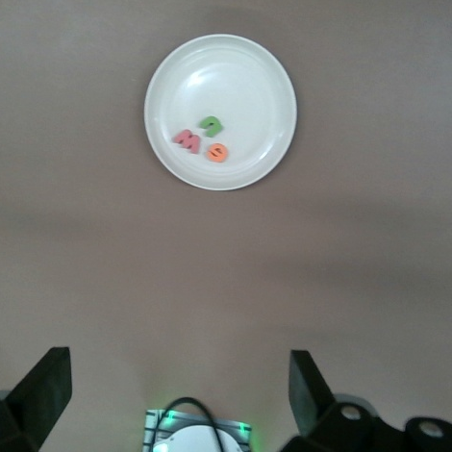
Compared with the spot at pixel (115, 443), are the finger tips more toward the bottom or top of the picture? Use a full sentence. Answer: The finger tips are nearer the top of the picture than the spot at pixel (115, 443).
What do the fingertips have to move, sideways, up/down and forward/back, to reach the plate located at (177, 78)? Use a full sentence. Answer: Along the gripper's own axes, the plate is offset from the fingertips by 27 millimeters to the left, 211 millimeters up and 355 millimeters forward.
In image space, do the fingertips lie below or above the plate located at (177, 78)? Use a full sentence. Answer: In the photo, the fingertips are below the plate located at (177, 78).
